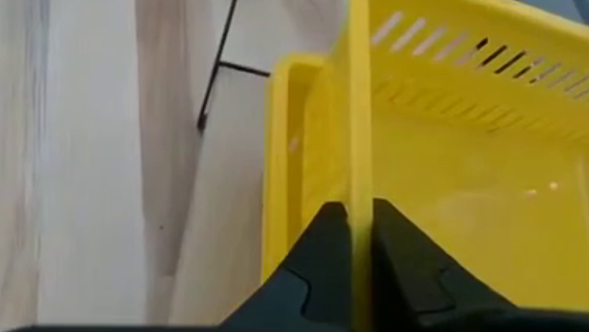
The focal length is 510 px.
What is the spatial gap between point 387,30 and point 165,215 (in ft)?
0.472

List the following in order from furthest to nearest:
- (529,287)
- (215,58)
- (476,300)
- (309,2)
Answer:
1. (309,2)
2. (215,58)
3. (529,287)
4. (476,300)

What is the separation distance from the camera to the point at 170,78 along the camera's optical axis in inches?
10.61

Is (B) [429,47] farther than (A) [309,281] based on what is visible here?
Yes

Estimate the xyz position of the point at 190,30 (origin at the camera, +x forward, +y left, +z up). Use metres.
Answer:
(0.285, 0.060, 0.078)

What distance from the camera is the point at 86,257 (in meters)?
0.223

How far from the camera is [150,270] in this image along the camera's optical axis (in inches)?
9.02

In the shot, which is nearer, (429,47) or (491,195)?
(429,47)

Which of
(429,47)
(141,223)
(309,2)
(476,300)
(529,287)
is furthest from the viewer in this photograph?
(309,2)

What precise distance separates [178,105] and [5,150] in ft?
0.275

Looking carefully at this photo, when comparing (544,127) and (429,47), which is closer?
(429,47)

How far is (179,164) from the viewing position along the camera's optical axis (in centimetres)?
25.3

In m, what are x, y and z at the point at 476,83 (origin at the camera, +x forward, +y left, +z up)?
(0.170, -0.062, 0.028)

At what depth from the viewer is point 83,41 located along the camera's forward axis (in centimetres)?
26.3

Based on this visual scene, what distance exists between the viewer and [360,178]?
10.2cm

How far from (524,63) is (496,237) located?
6.5 centimetres

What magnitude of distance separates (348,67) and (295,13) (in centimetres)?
21.1

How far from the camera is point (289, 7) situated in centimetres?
31.3

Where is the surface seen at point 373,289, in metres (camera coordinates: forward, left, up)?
(0.077, -0.012, -0.018)

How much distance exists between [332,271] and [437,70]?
11.0 cm

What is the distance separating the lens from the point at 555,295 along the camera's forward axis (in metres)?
0.191

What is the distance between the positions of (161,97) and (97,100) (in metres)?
0.032

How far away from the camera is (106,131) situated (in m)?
0.248
